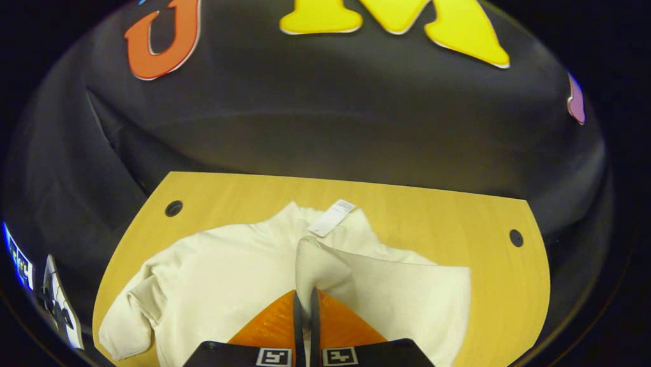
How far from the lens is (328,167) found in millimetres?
454

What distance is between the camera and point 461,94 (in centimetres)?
26.3

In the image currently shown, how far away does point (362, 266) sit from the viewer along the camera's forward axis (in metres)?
0.267

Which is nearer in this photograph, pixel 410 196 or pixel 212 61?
pixel 212 61

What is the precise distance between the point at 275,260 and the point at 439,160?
1.284 feet

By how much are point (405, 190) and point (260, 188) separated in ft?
1.081

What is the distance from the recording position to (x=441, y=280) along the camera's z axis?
250 mm

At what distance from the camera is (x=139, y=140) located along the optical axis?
0.438 metres

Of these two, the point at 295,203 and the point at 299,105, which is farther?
the point at 295,203

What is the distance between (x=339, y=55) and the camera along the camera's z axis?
10.45 inches

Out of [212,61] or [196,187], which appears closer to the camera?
[212,61]

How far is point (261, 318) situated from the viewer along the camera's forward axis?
3.43 inches

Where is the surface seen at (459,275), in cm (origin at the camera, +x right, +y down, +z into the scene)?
(22.7, 16.0, 25.0)

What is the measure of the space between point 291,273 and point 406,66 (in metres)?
0.411

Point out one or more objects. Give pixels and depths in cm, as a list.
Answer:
- wooden tabletop (440, 211): 38.8 cm

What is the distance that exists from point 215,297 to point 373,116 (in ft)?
1.431

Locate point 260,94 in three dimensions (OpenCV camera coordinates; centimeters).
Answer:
(-11.5, -19.1, 33.4)

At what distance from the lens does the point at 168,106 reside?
35.3 centimetres
